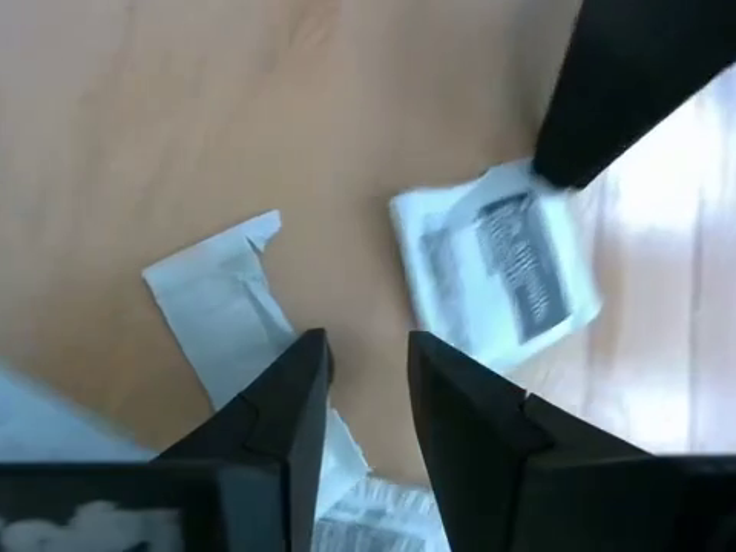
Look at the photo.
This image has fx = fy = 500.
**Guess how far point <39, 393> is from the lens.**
The distance between the lens and point <39, 393> is 3.6 inches.

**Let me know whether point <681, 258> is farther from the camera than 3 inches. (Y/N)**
Y

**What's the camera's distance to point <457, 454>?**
In this image, the depth of point <457, 454> is roughly 3.1 inches.

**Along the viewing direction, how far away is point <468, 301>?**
The camera is separated from point <468, 301> by 5.3 inches.

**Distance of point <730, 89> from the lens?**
The depth at point <730, 89> is 6.9 inches.

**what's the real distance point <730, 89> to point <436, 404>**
The straight-line distance between point <730, 89> and point <436, 404> is 6.4 inches.

